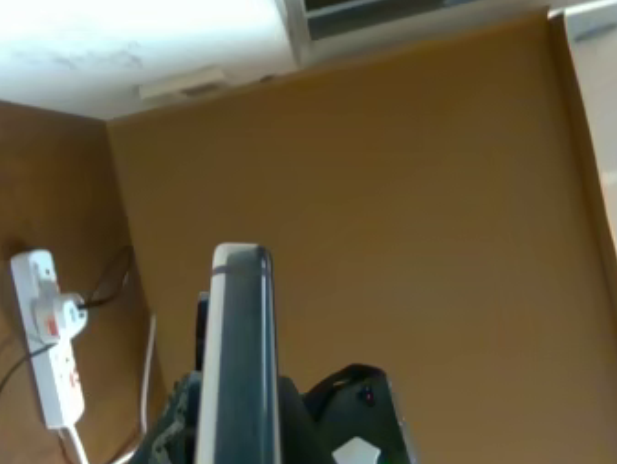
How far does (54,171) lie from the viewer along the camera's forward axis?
0.803 metres

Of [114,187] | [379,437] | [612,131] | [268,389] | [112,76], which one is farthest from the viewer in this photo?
[612,131]

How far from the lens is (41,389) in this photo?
2.178 feet

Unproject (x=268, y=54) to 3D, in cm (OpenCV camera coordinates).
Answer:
(-5.5, -23.9, 78.5)

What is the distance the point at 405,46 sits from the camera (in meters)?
1.007

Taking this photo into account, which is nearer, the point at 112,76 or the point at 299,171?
the point at 112,76

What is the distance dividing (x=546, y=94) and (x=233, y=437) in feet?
3.438

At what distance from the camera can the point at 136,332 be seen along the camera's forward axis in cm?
100.2

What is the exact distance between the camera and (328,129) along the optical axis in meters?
1.026

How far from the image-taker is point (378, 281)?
104.4cm

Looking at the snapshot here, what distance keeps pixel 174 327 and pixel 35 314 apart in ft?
1.441

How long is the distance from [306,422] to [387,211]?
96.5cm

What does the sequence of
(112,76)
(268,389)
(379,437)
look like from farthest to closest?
(112,76), (379,437), (268,389)

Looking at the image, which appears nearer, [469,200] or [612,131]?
[469,200]

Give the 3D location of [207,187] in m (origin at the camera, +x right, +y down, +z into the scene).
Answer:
(-0.182, -0.079, 1.050)

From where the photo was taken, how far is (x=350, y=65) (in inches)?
39.91

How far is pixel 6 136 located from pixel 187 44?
0.258m

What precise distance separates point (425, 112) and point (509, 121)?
13.7cm

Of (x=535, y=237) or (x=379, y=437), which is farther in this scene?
(x=535, y=237)

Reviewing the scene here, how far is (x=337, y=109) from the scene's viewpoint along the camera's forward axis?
3.354 ft

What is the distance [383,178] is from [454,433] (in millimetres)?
447

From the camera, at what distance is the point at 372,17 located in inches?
39.85

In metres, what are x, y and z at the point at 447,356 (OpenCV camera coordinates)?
(0.230, 0.208, 1.046)
